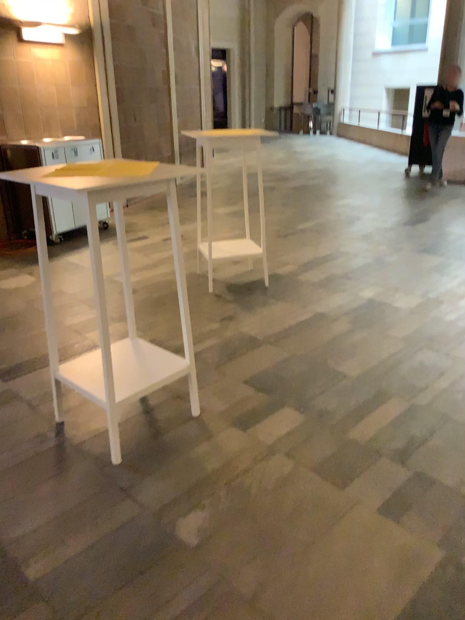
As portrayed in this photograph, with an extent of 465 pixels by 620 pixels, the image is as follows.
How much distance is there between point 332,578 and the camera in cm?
168

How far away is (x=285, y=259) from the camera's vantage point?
4.81m

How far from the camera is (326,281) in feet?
14.1

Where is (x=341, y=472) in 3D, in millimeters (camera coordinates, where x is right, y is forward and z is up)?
(450, 2146, -683)

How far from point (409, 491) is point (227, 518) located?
0.73 metres

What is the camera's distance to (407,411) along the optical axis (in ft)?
8.32

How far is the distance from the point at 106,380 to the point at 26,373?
1080 millimetres

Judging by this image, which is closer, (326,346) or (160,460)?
(160,460)

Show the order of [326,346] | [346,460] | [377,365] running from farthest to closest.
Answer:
1. [326,346]
2. [377,365]
3. [346,460]

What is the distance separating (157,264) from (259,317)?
5.12 ft

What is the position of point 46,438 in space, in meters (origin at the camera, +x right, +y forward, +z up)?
(-0.87, 2.38, -0.60)

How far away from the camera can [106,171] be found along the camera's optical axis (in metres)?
2.03

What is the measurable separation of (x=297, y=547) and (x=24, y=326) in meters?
2.54

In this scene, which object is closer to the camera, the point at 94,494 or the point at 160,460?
the point at 94,494

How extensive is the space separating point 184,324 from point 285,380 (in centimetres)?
82

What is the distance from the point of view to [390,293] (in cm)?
402

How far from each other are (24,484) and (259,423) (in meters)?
1.06

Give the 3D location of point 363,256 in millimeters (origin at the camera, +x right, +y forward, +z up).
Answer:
(1228, 4875, 487)

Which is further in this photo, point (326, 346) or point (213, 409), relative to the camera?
point (326, 346)

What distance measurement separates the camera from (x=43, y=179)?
6.68 ft

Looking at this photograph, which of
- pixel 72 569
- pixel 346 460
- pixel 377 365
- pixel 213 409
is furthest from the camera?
pixel 377 365

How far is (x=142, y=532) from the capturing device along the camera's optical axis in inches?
73.6

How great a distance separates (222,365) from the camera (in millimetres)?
2990
